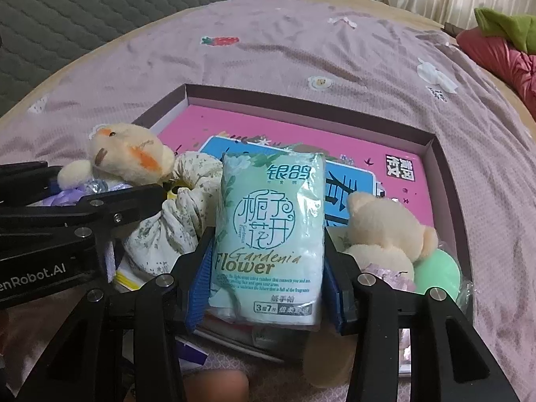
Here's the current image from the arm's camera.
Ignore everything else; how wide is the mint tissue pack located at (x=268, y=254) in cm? ~4.3 cm
